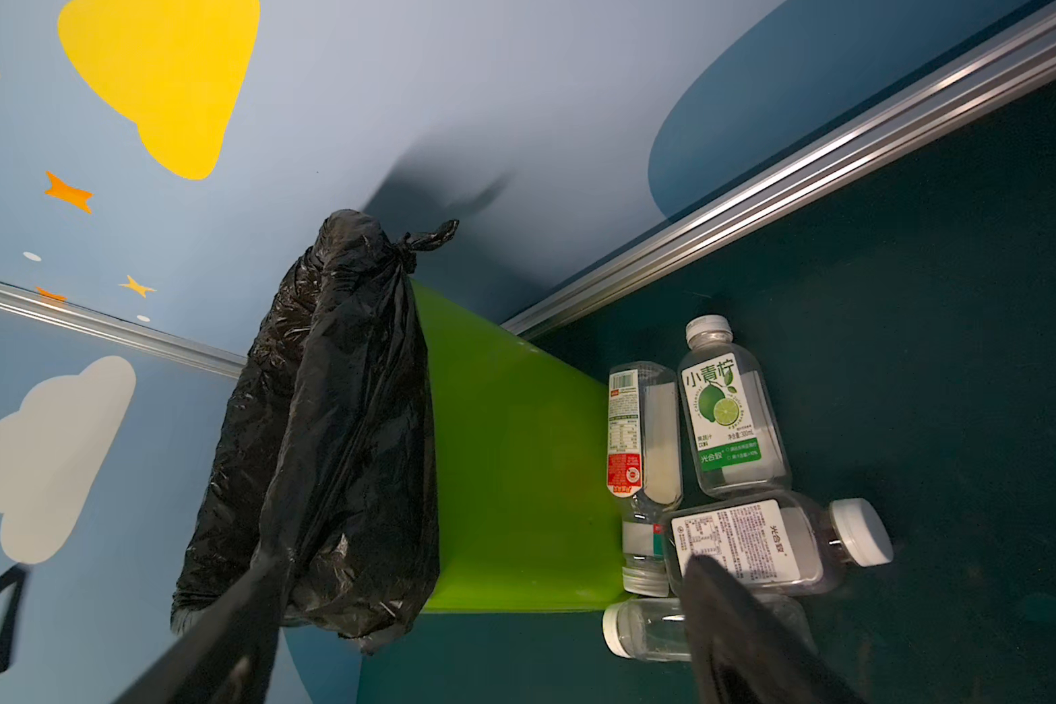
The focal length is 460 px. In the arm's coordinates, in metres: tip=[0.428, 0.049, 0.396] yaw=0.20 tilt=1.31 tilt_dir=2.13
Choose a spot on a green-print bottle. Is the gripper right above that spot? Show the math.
Green-print bottle: at (737, 451)
Spot straight below the gripper: (966, 657)
Gap right in the picture ≈ -0.068 m
Gap up in the picture ≈ 0.138 m
Picture right, in the arm's axes = (cos(yaw), sin(yaw)) = (cos(0.20), sin(0.20)) = (0.980, 0.199)
Picture up, in the arm's axes = (-sin(yaw), cos(yaw)) = (-0.199, 0.980)
Move = gap right × picture right + gap up × picture up = -0.068 × (0.980, 0.199) + 0.138 × (-0.199, 0.980) = (-0.094, 0.122) m
New position = tip + move = (0.428, 0.049) + (-0.094, 0.122) = (0.334, 0.171) m
Distance to move = √((-0.094)² + 0.122²) = 0.154 m
Lined up (within 0.02 m)? 0.154 ≥ 0.02, so no
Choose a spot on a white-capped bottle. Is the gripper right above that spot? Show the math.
White-capped bottle: at (643, 467)
Spot straight below the gripper: (966, 657)
Gap right in the picture ≈ -0.148 m
Gap up in the picture ≈ 0.146 m
Picture right, in the arm's axes = (cos(yaw), sin(yaw)) = (cos(0.20), sin(0.20)) = (0.980, 0.199)
Picture up, in the arm's axes = (-sin(yaw), cos(yaw)) = (-0.199, 0.980)
Move = gap right × picture right + gap up × picture up = -0.148 × (0.980, 0.199) + 0.146 × (-0.199, 0.980) = (-0.174, 0.114) m
New position = tip + move = (0.428, 0.049) + (-0.174, 0.114) = (0.254, 0.163) m
Distance to move = √((-0.174)² + 0.114²) = 0.208 m
Lined up (within 0.02 m)? 0.208 ≥ 0.02, so no
